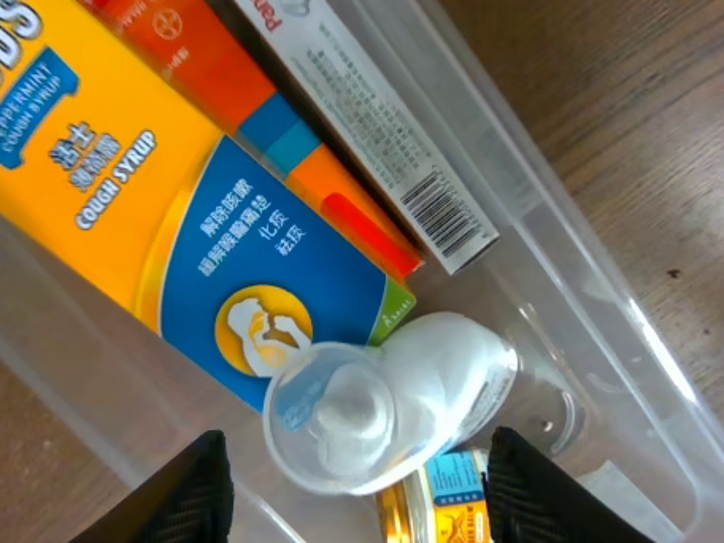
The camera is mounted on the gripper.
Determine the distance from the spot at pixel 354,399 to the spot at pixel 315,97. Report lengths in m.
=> I'd say 0.093 m.
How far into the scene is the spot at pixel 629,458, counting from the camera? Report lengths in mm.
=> Maybe 230 mm.
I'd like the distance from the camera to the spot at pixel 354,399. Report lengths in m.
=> It's roughly 0.127 m from the lens.
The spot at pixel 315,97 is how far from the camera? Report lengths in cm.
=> Estimated at 16.1 cm.
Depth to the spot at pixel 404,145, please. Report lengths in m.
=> 0.166 m.
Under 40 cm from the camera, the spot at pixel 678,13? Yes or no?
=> yes
